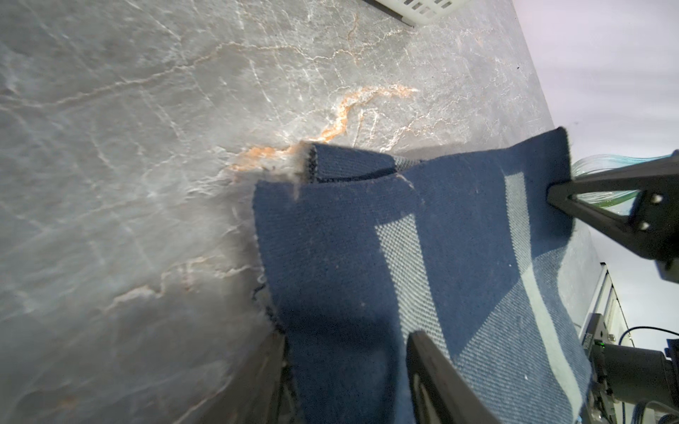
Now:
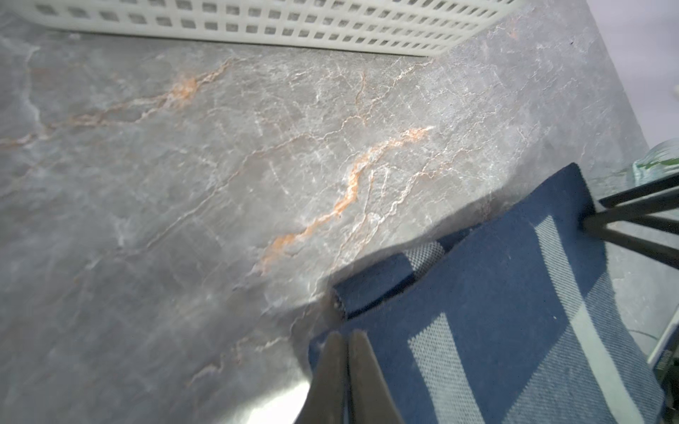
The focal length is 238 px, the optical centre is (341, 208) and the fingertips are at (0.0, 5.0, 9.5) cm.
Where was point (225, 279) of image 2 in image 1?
[178, 178]
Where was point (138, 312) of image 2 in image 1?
[27, 191]
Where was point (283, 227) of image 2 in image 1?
[262, 136]
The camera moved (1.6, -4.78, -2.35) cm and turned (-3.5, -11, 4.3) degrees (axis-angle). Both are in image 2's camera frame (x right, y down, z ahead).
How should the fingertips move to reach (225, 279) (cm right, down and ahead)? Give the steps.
Same point in image 1: (178, 178)
Lens distortion: small
With the camera's turn undone = (178, 178) rotated by (3.5, 11, -4.3) degrees = (235, 177)
Disparity in y = 177 - 279 = -102 px
Pixels from centre = 177 - 208 = -31 px
Depth = (focal length · move down - pixels from centre · move ahead) / disparity = (238 · (-4.78) - (-31) · (-2.35)) / (-102) = (-1137.64 - 72.85) / (-102) = -1210.49 / (-102) = 11.9 cm
Right of the camera ≈ -5.8 cm
Down from the camera ≈ 3.3 cm
Offset = (right, down, depth) - fingertips = (-5.8, 3.3, 11.9) - (0.0, 5.0, 9.5) = (-5.8, -1.7, 2.4) cm
Between the fingers? no
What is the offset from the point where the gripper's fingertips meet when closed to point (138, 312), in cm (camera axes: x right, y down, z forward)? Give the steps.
Same point in image 1: (27, 191)
Lens distortion: small
With the camera's turn undone = (27, 191) rotated by (3.5, 11, -4.3) degrees = (126, 199)
Disparity in y = 199 - 312 = -113 px
Pixels from centre = 199 - 208 = -9 px
Depth = (focal length · move down - pixels from centre · move ahead) / disparity = (238 · (-4.78) - (-9) · (-2.35)) / (-113) = (-1137.64 - 21.15) / (-113) = -1158.79 / (-113) = 10.3 cm
Right of the camera ≈ -8.8 cm
Down from the camera ≈ 4.2 cm
Offset = (right, down, depth) - fingertips = (-8.8, 4.2, 10.3) - (0.0, 5.0, 9.5) = (-8.8, -0.8, 0.8) cm
Between the fingers? no
